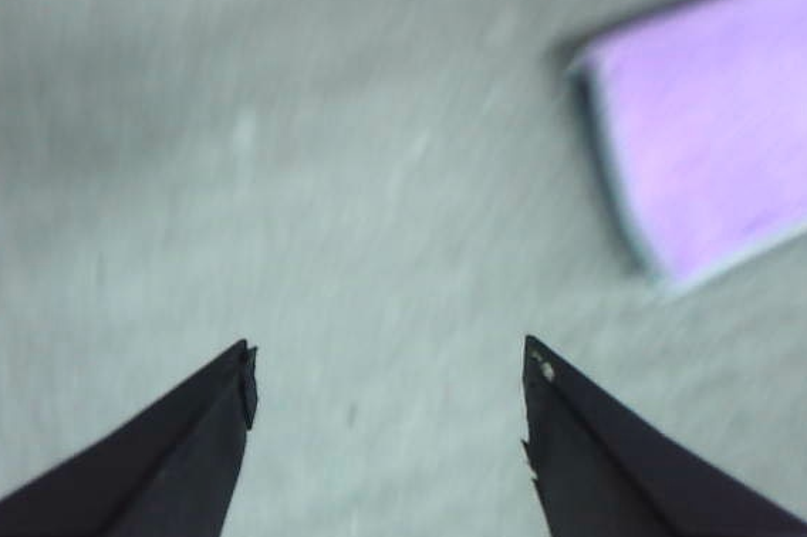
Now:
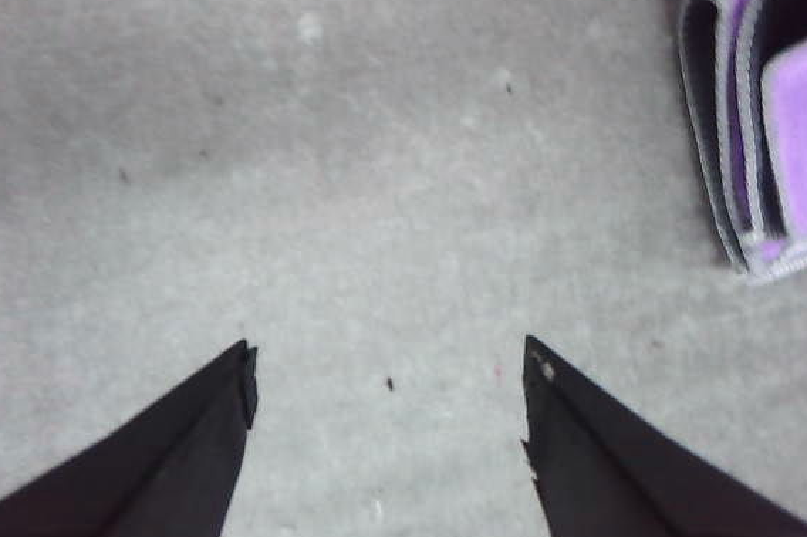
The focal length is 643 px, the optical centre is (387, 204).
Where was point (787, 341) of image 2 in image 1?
[702, 338]
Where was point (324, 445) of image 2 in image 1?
[302, 470]
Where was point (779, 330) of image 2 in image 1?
[693, 329]
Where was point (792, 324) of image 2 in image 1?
[704, 323]
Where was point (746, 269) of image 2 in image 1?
[655, 280]
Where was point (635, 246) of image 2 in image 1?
[555, 270]
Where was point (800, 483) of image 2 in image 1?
[731, 463]
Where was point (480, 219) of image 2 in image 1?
[417, 263]
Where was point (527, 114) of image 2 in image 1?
[447, 169]
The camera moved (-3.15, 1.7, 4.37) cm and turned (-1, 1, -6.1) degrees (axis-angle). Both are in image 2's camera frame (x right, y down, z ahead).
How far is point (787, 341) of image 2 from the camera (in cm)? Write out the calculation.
Match in image 1: (702, 338)
Lens distortion: small
Corrected for the turn = (702, 338) rotated by (1, -1, 6.1) degrees = (672, 357)
Shift in x = 672 − 787 = -115 px
Pixels from centre = 672 − 387 = 285 px
Depth = (focal length × move right − pixels from centre × move ahead) ÷ shift = (643 × (-3.15) − 285 × 4.37) ÷ (-115) = (-2025.45 − 1245.45) ÷ (-115) = -3270.9 ÷ (-115) = 28.4 cm
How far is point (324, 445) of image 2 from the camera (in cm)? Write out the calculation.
Match in image 1: (302, 470)
Lens distortion: small
Corrected for the turn = (302, 470) rotated by (1, -1, 6.1) degrees = (264, 447)
Shift in x = 264 − 324 = -60 px
Pixels from centre = 264 − 387 = -123 px
Depth = (focal length × move right − pixels from centre × move ahead) ÷ shift = (643 × (-3.15) − (-123) × 4.37) ÷ (-60) = (-2025.45 − (-537.51)) ÷ (-60) = -1487.94 ÷ (-60) = 24.8 cm
